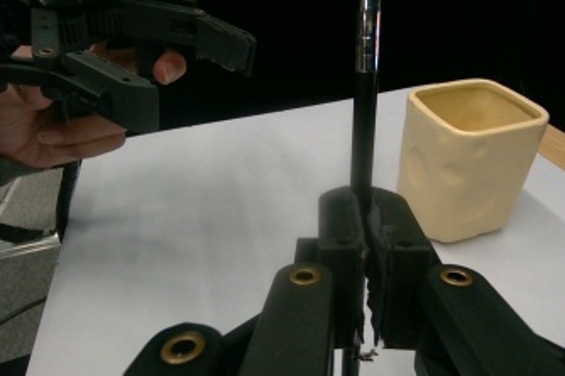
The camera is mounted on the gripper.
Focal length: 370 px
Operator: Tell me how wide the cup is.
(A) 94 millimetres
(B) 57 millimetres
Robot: A
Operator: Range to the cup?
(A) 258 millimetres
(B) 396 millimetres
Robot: A
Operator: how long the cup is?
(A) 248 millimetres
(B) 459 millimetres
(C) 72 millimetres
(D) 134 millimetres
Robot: D
